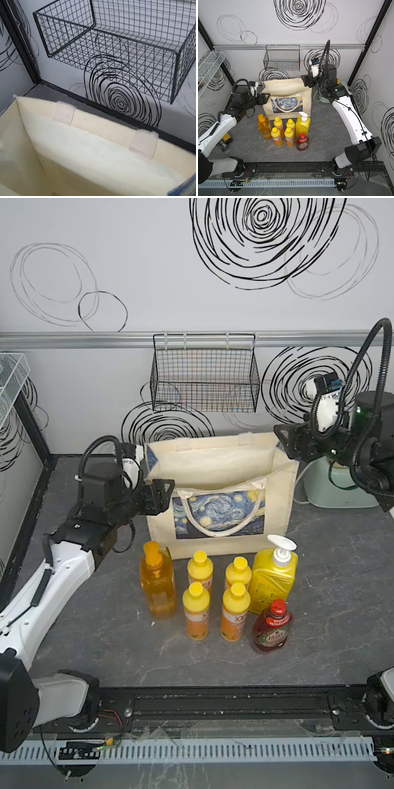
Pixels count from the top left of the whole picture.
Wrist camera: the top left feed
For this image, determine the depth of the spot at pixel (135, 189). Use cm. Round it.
33 centimeters.
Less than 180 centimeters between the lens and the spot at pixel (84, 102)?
Yes.
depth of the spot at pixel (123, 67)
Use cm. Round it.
58 centimeters.
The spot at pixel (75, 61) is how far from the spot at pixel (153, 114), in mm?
305 millimeters.
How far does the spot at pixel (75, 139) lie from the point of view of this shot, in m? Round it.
0.36 meters.
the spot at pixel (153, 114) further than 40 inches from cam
No.
